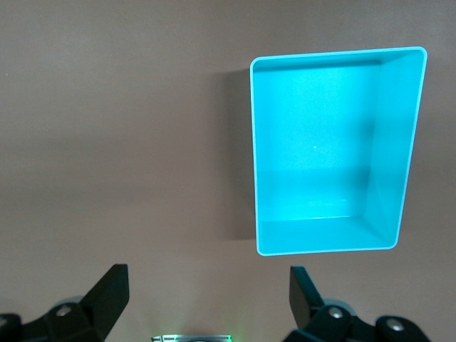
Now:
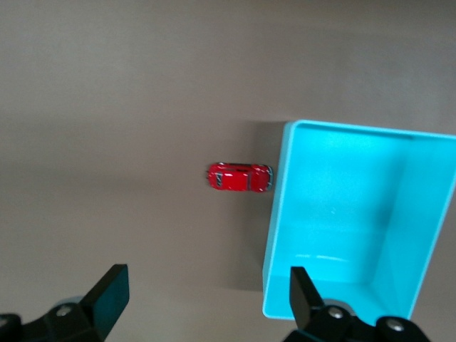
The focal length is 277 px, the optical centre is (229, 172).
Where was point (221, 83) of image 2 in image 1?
[182, 41]
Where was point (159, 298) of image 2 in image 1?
[168, 257]
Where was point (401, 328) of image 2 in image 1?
on the gripper
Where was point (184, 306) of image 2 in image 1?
[192, 262]
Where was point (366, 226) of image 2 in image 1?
[350, 158]
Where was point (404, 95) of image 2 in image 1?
[364, 19]
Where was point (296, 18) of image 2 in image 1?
out of view
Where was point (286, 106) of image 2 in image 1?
[248, 52]
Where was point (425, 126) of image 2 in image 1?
[392, 46]
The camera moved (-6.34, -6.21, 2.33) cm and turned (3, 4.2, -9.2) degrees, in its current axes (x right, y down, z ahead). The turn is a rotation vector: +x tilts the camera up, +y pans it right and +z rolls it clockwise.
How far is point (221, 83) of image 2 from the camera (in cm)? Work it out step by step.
Same point in image 1: (182, 41)
Lens distortion: small
With the camera's turn undone = (182, 41) rotated by (-3, -4.2, 9.2) degrees = (183, 49)
Disparity in x = 183 - 221 = -38 px
Pixels from centre = 183 - 229 = -46 px
Depth = (focal length · move right - pixels from centre · move ahead) / disparity = (277 · (-6.34) - (-46) · 2.33) / (-38) = (-1756.18 - (-107.18)) / (-38) = -1649 / (-38) = 43.4 cm
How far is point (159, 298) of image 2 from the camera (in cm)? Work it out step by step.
Same point in image 1: (168, 257)
Lens distortion: small
With the camera's turn undone = (168, 257) rotated by (-3, -4.2, 9.2) degrees = (131, 262)
Disparity in y = 262 - 298 = -36 px
Pixels from centre = 262 - 172 = 90 px
Depth = (focal length · move down - pixels from centre · move ahead) / disparity = (277 · (-6.21) - 90 · 2.33) / (-36) = (-1720.17 - 209.7) / (-36) = -1929.87 / (-36) = 53.6 cm
